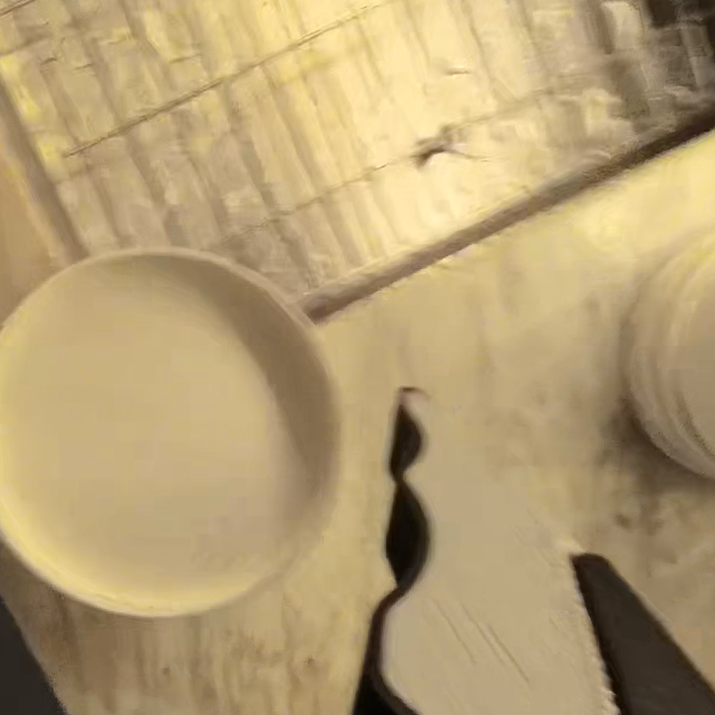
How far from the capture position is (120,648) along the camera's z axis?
20.9cm

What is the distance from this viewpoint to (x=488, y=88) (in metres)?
0.433

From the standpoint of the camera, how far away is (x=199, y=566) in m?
0.104

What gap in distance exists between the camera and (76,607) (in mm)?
204

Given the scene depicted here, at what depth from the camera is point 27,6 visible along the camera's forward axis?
0.356 meters

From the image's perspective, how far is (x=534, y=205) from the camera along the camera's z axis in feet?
1.426

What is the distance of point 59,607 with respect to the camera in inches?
7.98

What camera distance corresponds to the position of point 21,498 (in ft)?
0.311
